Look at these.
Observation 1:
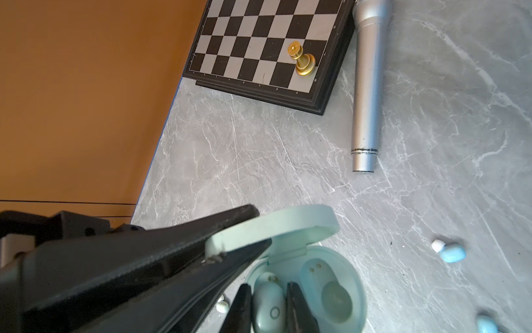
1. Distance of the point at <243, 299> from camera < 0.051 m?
No.
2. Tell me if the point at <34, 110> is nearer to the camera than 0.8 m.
Yes.
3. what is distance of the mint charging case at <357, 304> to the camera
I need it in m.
0.088 m.
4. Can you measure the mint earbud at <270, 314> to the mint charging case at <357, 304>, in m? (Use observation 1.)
0.036 m.
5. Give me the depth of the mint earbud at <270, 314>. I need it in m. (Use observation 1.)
0.088 m.
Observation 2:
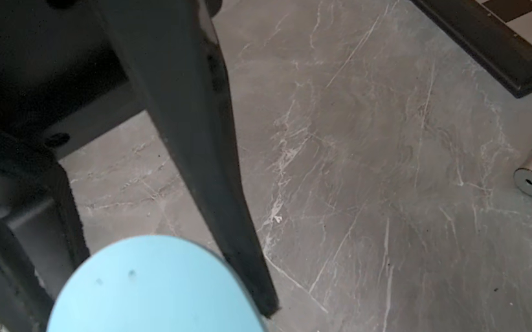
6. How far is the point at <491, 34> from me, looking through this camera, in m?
0.415 m.
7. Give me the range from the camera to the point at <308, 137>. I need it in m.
0.428 m.
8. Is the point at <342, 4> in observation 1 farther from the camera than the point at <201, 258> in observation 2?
Yes.
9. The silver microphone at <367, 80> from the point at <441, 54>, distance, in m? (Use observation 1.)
0.091 m.
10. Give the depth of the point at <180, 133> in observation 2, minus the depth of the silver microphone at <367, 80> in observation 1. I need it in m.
-0.182 m.
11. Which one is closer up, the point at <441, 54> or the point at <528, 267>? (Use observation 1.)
The point at <528, 267>.
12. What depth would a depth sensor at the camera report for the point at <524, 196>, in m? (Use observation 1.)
0.207 m.
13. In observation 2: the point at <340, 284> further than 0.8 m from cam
No.
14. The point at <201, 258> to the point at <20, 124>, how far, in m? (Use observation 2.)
0.078 m.
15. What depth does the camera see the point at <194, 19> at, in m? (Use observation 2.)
0.088 m.
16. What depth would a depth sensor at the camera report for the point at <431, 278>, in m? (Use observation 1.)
0.233 m.
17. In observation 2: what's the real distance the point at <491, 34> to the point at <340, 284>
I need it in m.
0.261 m.
